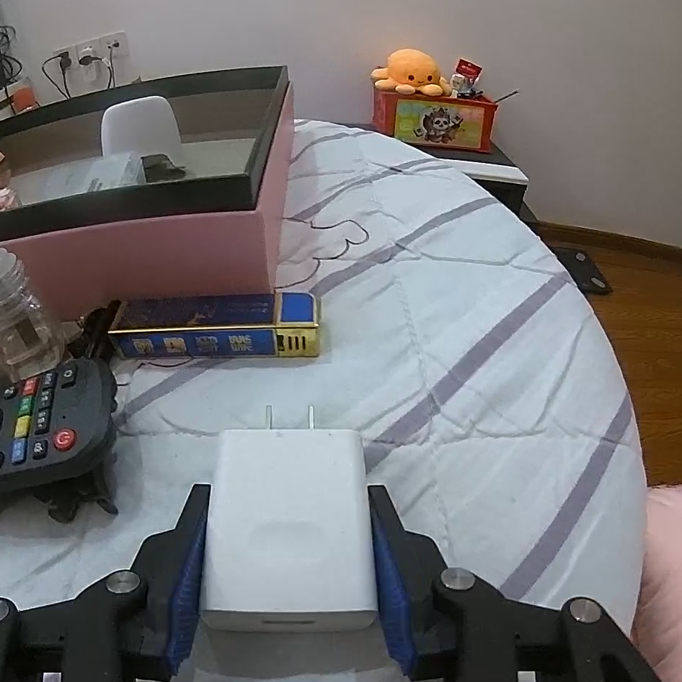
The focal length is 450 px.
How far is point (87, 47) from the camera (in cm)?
97.0
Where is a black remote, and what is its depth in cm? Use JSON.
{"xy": [47, 432], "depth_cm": 12.0}
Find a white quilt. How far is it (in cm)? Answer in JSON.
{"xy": [476, 373], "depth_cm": 15.0}
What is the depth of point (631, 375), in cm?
102.4
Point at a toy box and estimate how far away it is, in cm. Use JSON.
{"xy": [416, 120], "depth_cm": 101.0}
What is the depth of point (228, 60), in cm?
105.9
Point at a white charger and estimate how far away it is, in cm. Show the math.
Pixel: (288, 523)
Edge pixels: (207, 522), (370, 519)
Span in the image = √((370 − 207)² + (522 − 519)²) = 163 px
Actual span ≈ 3.8 cm
Depth = focal length × actual span ÷ span in the image = 450 × 3.8 ÷ 163 = 10.5 cm
